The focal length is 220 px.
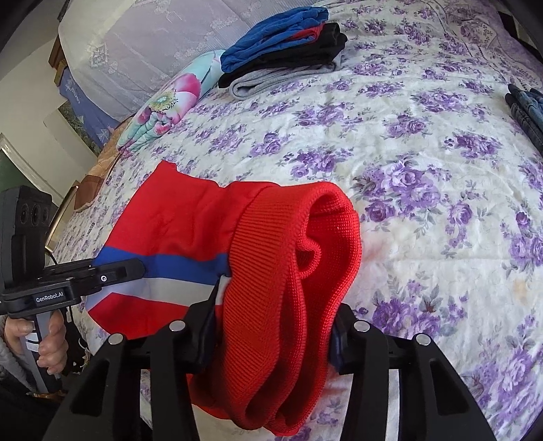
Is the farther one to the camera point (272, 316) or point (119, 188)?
point (119, 188)

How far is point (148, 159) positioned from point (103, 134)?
4.306 feet

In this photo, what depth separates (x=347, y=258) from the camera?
9.0 cm

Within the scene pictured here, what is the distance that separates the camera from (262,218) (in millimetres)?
88

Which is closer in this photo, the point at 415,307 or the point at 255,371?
the point at 255,371

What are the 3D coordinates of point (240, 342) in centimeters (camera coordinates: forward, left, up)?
(7.6, 1.2, -4.9)

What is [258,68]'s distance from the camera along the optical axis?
363 mm

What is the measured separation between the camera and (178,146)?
430 mm

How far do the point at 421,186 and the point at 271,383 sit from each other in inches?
6.10

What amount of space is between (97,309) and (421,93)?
42.3 cm

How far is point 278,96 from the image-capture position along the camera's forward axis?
333 mm

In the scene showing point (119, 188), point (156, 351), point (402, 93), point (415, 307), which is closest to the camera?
point (156, 351)

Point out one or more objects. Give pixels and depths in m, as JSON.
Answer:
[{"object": "bunched red ribbed waistband", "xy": [290, 258], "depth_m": 0.075}]

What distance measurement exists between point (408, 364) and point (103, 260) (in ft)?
0.78

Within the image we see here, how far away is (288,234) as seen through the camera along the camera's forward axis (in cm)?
7.7

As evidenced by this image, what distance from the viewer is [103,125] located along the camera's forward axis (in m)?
1.11

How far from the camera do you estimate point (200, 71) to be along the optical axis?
57.1 centimetres

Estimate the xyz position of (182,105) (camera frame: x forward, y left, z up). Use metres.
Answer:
(0.527, 0.255, 0.335)
